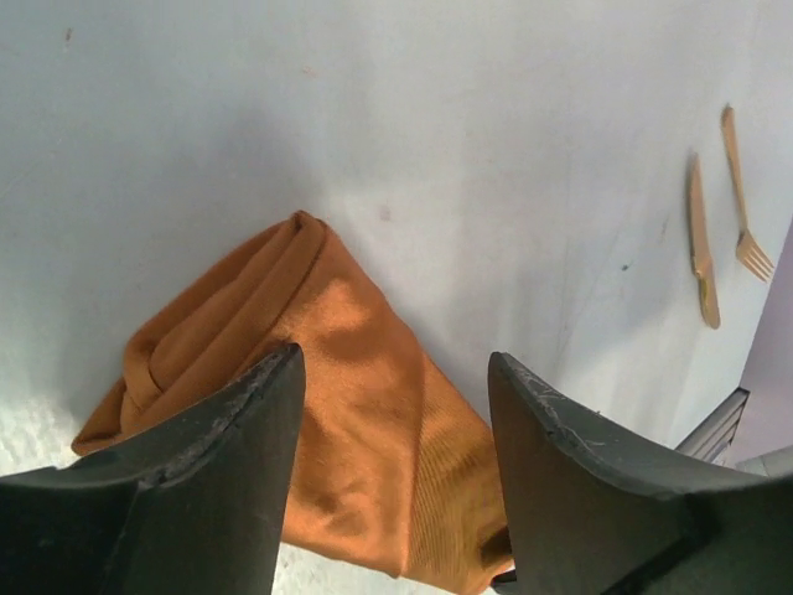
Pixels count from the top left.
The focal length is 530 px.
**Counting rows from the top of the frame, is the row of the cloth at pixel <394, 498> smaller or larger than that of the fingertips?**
The row number is larger for the cloth at pixel <394, 498>.

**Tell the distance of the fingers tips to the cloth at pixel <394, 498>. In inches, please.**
My estimate: 3 inches.

